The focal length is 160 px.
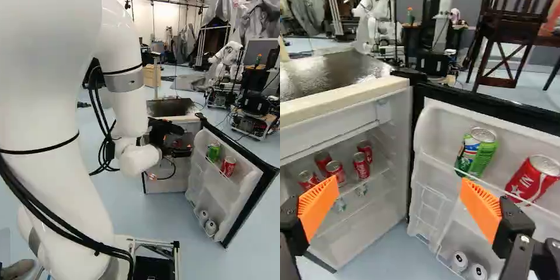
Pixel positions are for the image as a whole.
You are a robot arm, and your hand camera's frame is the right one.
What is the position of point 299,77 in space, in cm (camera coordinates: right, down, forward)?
(-30.5, -16.0, 36.1)

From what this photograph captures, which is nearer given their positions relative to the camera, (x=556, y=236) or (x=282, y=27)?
(x=556, y=236)

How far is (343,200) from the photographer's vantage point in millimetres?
654

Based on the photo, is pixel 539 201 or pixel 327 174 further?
pixel 327 174

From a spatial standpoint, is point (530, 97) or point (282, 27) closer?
point (530, 97)

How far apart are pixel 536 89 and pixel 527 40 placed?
1.28 m

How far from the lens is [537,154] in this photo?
1.028 ft

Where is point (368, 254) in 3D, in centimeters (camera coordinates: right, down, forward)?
(-25.9, 57.4, 72.1)

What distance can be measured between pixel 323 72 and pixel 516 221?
0.49 m

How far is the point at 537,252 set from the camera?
0.11 metres

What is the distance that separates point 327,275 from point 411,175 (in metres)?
0.61

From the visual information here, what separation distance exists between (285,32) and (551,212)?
333.69 inches

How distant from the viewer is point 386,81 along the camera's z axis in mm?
365

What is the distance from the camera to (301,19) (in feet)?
17.55

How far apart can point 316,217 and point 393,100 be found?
399mm

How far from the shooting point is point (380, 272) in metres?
0.67

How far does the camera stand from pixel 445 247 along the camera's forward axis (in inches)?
26.50

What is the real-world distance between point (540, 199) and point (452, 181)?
18.3 cm

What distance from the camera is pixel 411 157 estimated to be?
573mm

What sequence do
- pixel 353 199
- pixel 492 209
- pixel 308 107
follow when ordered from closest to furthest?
pixel 492 209 < pixel 308 107 < pixel 353 199

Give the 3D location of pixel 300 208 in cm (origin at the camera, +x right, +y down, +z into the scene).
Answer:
(-9.6, 5.5, 11.2)

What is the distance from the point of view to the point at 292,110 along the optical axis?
0.24 m

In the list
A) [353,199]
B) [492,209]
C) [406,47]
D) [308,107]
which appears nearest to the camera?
[492,209]
